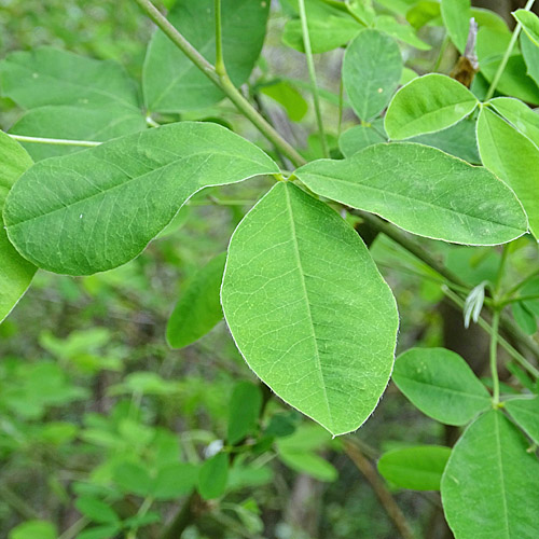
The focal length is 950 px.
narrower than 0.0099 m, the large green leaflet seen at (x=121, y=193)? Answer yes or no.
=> No.
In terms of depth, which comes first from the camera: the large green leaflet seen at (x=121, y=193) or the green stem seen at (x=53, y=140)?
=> Of the large green leaflet seen at (x=121, y=193) and the green stem seen at (x=53, y=140), the one in front from the camera's view is the large green leaflet.
